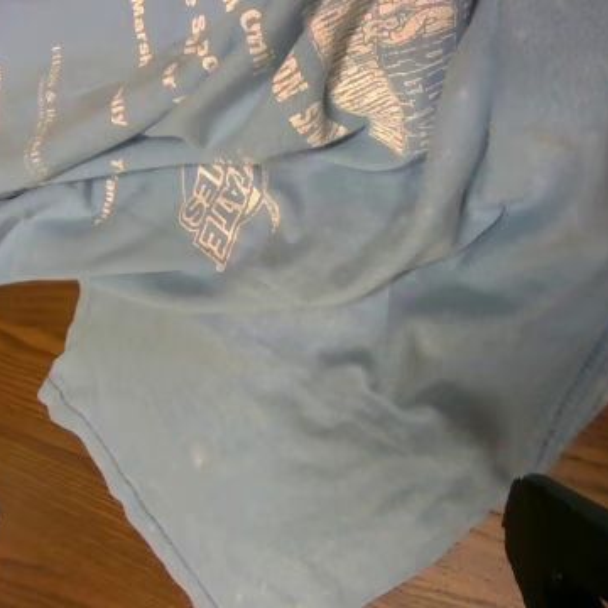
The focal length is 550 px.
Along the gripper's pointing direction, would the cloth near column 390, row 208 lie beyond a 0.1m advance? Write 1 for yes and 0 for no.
1
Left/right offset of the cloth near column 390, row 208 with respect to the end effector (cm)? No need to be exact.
right by 5cm
